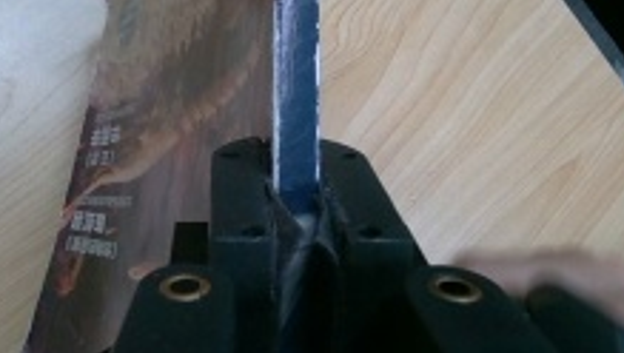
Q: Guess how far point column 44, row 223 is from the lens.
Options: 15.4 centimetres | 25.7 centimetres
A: 25.7 centimetres
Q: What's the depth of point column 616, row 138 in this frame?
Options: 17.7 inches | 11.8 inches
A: 17.7 inches
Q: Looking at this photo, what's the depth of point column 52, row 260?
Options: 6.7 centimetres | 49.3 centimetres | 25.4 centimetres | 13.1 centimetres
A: 25.4 centimetres
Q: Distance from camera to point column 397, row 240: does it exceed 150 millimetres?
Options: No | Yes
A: No
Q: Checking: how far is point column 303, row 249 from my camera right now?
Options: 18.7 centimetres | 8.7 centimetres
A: 8.7 centimetres
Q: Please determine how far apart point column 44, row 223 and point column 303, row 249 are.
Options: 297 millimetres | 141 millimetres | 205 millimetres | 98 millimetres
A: 205 millimetres
